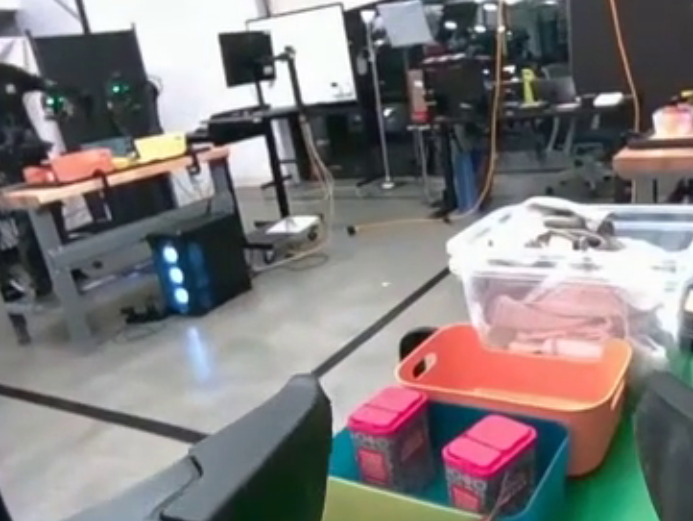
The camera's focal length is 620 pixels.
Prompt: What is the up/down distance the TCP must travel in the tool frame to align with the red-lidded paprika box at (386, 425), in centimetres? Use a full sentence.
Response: Relative to where the jaws point in the wrist view, the red-lidded paprika box at (386, 425) is 21.6 centimeters down.

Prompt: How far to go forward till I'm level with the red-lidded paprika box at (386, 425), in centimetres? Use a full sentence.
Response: The approach-axis offset between the TCP and the red-lidded paprika box at (386, 425) is 34.5 centimeters.

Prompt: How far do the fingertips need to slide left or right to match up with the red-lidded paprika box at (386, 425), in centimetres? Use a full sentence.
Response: The left-right offset of the red-lidded paprika box at (386, 425) with respect to the end effector is 4.2 centimeters left.

